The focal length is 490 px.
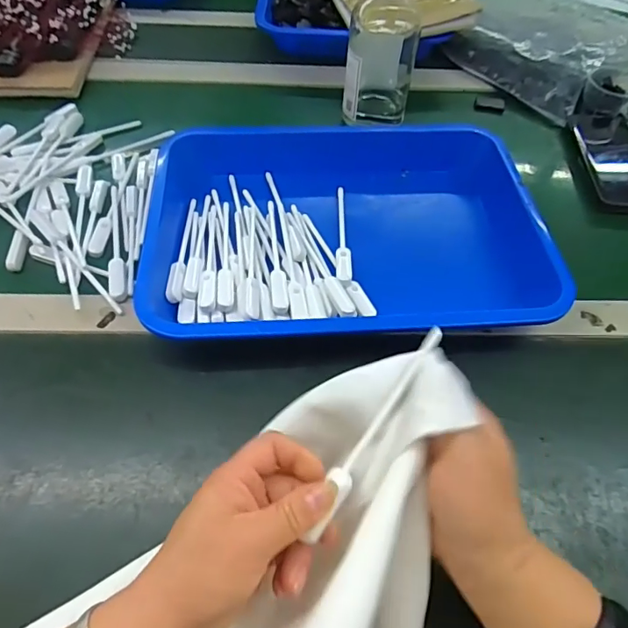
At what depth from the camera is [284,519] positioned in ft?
0.850

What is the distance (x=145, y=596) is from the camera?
24.2cm

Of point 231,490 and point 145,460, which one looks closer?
point 231,490

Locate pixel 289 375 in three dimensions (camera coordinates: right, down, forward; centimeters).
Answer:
(-2.0, 5.2, 41.3)

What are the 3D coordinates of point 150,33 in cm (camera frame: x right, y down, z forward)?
(-23.7, -40.6, 70.7)

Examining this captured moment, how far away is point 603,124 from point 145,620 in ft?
2.359

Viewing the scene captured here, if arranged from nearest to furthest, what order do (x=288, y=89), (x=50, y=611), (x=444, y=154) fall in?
(x=50, y=611) → (x=444, y=154) → (x=288, y=89)

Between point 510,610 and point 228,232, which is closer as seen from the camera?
point 510,610

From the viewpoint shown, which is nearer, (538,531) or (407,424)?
(407,424)

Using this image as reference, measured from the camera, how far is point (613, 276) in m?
0.520

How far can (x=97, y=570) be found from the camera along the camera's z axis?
12.35 inches

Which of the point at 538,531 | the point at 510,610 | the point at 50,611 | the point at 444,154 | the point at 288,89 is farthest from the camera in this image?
the point at 288,89

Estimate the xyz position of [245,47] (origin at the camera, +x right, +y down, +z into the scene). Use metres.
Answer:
(-0.103, -0.398, 0.729)

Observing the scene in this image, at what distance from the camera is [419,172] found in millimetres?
546

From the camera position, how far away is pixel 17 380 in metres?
0.390

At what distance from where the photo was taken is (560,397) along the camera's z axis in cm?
40.2

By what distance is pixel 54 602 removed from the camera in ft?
0.991

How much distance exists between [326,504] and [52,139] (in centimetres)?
51.0

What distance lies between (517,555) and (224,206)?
396mm

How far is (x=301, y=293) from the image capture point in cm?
42.5

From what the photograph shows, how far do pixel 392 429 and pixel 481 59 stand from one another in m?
0.597

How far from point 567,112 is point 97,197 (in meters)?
0.582

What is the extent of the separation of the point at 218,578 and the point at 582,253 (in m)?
0.500
